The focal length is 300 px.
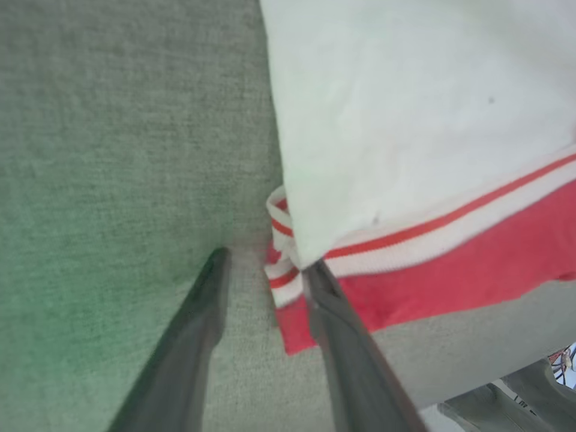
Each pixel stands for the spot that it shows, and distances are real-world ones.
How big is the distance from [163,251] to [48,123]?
4.5 cm

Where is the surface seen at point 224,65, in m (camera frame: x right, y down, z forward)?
(-0.017, -0.040, 0.076)

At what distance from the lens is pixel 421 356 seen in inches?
6.93

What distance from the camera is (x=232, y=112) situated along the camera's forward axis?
0.267ft

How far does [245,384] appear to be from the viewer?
0.130m

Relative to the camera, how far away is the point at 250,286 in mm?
106

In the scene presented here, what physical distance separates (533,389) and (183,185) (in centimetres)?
117.0

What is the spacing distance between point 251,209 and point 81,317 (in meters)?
0.063

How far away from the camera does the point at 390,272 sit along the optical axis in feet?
0.390

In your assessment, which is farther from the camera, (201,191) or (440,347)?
(440,347)

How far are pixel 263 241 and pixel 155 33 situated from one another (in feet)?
0.219

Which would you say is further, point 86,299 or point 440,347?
point 440,347

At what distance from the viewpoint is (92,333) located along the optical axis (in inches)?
3.61

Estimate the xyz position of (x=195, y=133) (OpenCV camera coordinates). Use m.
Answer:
(-0.026, -0.023, 0.080)

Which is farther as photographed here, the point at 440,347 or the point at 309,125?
the point at 440,347

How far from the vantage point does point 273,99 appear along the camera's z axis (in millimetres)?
83

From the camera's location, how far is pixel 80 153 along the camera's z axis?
2.82 inches

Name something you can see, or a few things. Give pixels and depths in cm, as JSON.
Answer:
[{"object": "striped hem", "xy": [280, 272], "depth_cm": 10.4}]
